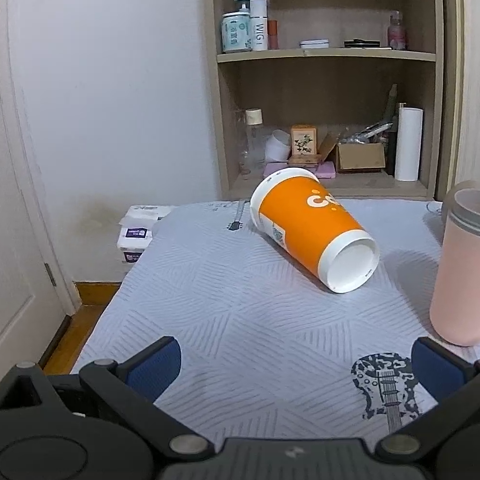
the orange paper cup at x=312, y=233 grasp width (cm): 6.9
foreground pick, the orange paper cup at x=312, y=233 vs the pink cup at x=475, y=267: pink cup
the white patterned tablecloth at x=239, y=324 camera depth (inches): 11.8
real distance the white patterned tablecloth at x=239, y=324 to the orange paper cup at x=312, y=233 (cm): 10.4
